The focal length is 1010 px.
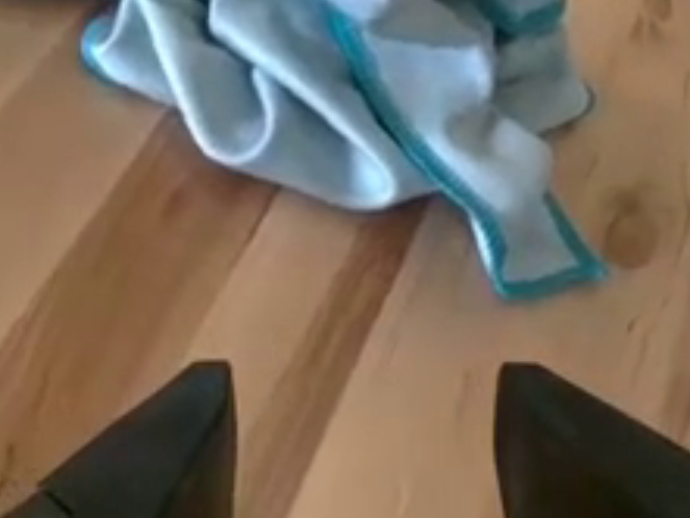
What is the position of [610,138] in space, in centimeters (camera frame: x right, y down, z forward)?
(9.4, -4.3, 36.7)

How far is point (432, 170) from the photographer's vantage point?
30.4 cm

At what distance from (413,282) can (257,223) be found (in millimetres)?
51

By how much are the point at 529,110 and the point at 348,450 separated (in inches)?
5.38

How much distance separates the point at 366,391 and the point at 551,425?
0.657 ft

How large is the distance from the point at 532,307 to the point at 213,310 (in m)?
0.100

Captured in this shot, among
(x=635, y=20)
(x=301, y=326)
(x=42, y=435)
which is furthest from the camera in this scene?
(x=635, y=20)

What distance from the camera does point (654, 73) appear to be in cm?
39.3

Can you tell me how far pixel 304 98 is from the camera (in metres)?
0.304

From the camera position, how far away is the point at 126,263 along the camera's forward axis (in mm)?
288

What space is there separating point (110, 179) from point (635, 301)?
0.170 metres

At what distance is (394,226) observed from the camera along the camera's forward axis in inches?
12.62

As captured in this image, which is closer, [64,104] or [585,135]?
[64,104]

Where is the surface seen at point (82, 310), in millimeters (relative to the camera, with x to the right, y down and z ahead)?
(-73, 14, 277)

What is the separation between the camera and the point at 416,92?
312 mm

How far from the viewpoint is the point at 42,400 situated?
0.854ft

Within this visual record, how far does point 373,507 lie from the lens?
0.887 ft

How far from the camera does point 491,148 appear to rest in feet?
1.016

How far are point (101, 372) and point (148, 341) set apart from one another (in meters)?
0.016

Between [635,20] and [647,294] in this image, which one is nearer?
[647,294]

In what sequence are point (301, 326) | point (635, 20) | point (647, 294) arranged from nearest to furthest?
point (301, 326), point (647, 294), point (635, 20)

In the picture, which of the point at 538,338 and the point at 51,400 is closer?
the point at 51,400

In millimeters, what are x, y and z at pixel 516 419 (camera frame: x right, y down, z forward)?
(16, 15, 99)
